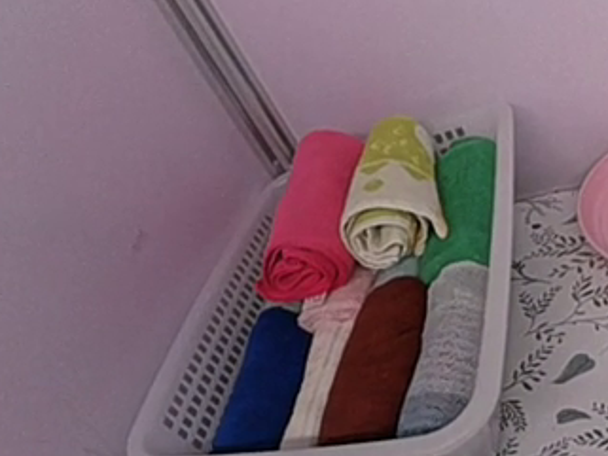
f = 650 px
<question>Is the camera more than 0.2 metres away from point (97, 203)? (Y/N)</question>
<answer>Y</answer>
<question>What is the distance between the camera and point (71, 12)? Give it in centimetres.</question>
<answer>47.9</answer>
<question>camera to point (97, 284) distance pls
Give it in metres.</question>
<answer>0.459</answer>
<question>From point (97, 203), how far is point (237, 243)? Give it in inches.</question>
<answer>5.7</answer>
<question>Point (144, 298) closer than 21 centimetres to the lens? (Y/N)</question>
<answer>N</answer>
